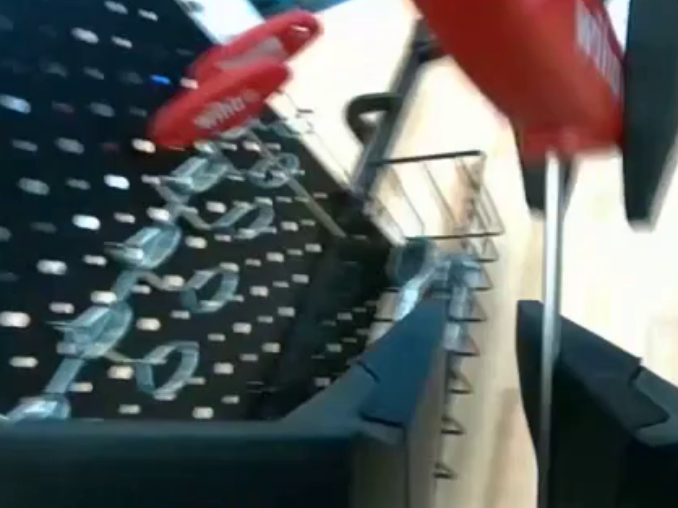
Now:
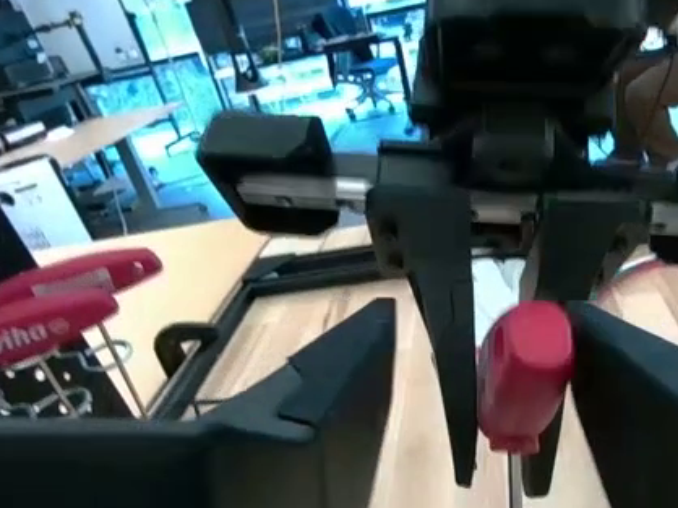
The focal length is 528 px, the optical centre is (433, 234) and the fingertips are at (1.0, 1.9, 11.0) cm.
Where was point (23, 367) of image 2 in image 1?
[236, 137]
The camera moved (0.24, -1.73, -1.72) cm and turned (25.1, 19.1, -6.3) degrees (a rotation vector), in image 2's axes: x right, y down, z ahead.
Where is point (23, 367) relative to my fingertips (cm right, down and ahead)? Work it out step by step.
In image 1: (236, 137)
Lens distortion: small, but the parallax is too slight for a reliable depth
Depth by eye ≈ 26.2 cm
Right of the camera ≈ -20.7 cm
Down from the camera ≈ 6.7 cm
Offset = (right, down, depth) - fingertips = (-20.7, 6.7, 26.2) - (1.0, 1.9, 11.0) = (-21.7, 4.8, 15.2) cm
Between the fingers? no
